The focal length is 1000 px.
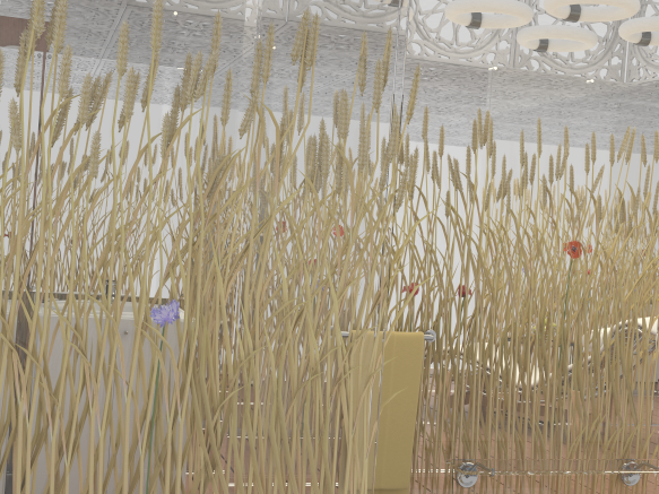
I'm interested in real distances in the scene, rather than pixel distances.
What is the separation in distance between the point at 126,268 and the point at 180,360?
0.24 meters

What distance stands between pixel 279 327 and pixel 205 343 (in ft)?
0.58

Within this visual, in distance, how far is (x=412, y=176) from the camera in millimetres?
2483

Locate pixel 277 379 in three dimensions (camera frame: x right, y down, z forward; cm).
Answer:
(-12, 31, 235)

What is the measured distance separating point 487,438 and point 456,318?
492 millimetres

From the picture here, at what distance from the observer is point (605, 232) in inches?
157

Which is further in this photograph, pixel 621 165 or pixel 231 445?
pixel 621 165

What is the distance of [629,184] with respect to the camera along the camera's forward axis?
4.02 m

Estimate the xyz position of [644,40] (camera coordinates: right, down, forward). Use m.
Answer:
(1.28, -0.84, 4.02)

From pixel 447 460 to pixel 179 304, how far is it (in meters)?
1.80

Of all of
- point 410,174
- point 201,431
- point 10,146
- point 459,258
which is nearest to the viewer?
point 10,146

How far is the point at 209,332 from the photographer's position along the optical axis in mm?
2296

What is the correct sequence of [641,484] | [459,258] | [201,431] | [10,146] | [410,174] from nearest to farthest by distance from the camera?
[10,146]
[201,431]
[410,174]
[459,258]
[641,484]

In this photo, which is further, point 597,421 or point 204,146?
point 597,421

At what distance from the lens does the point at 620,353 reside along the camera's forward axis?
13.3 feet

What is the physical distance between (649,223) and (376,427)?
209 centimetres

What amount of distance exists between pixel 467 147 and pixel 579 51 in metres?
0.62

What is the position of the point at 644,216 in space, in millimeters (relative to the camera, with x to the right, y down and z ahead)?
(1285, -124, 4045)

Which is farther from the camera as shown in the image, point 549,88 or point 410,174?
point 549,88

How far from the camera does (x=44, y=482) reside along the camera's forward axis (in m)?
2.21

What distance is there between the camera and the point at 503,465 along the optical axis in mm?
3730

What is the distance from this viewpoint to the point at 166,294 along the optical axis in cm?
227

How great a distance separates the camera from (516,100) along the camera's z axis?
386cm
